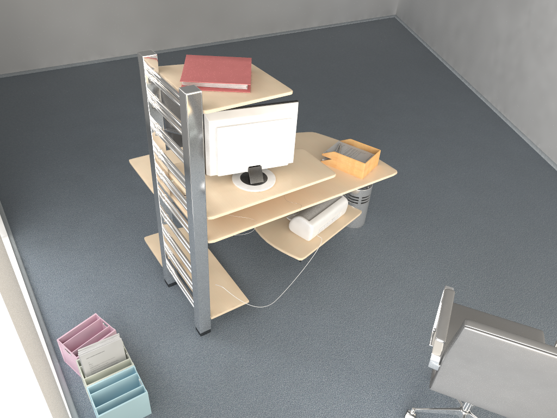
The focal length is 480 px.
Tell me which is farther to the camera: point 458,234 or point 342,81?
point 342,81

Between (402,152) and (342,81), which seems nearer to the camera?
(402,152)

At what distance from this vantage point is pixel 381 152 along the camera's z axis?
4.81 meters

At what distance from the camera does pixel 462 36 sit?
649 cm

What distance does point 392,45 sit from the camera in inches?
294

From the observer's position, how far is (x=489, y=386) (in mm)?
1999

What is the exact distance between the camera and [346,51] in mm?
7123

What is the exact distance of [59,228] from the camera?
362 centimetres

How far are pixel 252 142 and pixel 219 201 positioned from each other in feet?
1.18

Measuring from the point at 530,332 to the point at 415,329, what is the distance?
78 centimetres

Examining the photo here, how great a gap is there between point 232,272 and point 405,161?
224 cm

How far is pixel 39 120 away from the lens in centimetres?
491

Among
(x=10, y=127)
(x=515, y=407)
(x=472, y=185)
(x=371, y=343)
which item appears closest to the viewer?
(x=515, y=407)

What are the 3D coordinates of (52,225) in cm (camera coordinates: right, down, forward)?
(-171, 12, 364)

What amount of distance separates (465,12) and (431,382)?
568 cm

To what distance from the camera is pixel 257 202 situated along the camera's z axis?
255 cm

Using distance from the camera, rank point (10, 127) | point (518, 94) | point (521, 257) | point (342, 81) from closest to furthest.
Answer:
point (521, 257), point (10, 127), point (518, 94), point (342, 81)

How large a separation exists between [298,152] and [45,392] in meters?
2.45

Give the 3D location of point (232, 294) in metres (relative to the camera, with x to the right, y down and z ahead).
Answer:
(-0.27, 0.51, 2.86)

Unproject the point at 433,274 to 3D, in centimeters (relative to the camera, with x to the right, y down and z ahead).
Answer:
(111, 47, 347)

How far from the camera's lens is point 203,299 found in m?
2.74

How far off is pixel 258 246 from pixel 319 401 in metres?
1.29
